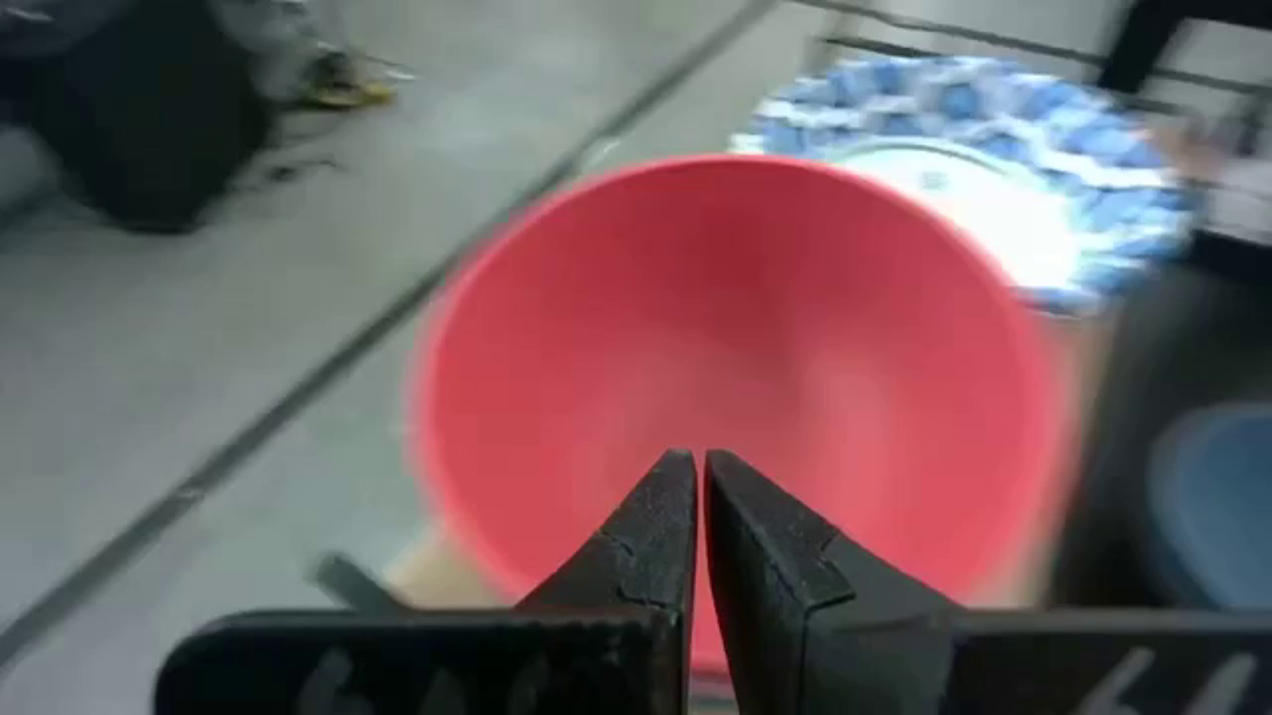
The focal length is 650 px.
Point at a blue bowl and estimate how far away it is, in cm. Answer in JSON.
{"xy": [974, 130], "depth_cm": 33.8}
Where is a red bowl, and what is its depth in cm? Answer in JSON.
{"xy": [638, 326], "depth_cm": 21.6}
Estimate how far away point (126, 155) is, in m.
1.763
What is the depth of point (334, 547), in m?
1.328
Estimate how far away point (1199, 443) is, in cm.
33.5
